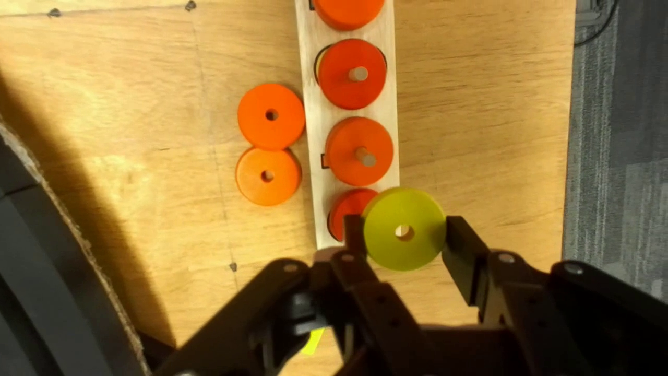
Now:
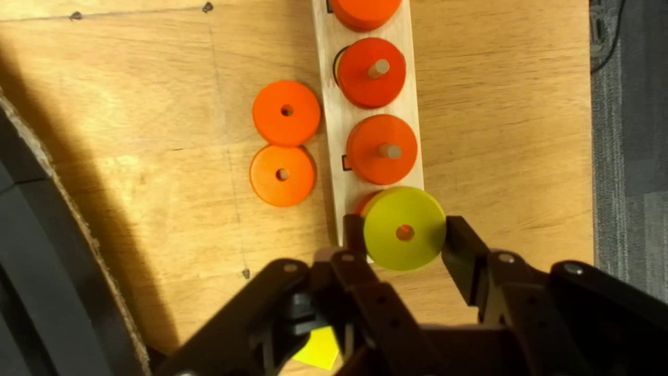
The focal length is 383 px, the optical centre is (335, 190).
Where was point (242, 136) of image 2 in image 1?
[227, 136]
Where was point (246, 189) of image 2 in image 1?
[232, 188]
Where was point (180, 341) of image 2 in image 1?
[173, 330]
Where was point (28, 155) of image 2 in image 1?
[16, 163]
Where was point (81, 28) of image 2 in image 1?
[60, 26]
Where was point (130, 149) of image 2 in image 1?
[116, 148]
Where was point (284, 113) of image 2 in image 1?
[268, 116]
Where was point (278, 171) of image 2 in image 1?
[264, 172]
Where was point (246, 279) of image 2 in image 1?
[234, 272]
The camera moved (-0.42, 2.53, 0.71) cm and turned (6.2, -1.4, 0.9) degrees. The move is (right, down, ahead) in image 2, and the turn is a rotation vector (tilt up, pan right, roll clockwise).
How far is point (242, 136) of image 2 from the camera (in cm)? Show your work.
Same point in image 1: (227, 136)
Lens distortion: small
Corrected for the turn = (227, 136) rotated by (-6.2, 1.4, -0.9) degrees = (237, 180)
Parallax in y = 180 - 136 = 44 px
Pixels from centre = 180 - 190 = -10 px
Depth = (focal length · move down - pixels from centre · move ahead) / parallax = (383 · 2.53 - (-10) · 0.71) / 44 = (968.99 - (-7.1)) / 44 = 976.09 / 44 = 22.2 cm
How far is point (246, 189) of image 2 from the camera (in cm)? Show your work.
Same point in image 1: (232, 188)
Lens distortion: small
Corrected for the turn = (232, 188) rotated by (-6.2, 1.4, -0.9) degrees = (242, 231)
Parallax in y = 231 - 189 = 42 px
Pixels from centre = 231 - 190 = 41 px
Depth = (focal length · move down - pixels from centre · move ahead) / parallax = (383 · 2.53 - 41 · 0.71) / 42 = (968.99 - 29.11) / 42 = 939.88 / 42 = 22.4 cm
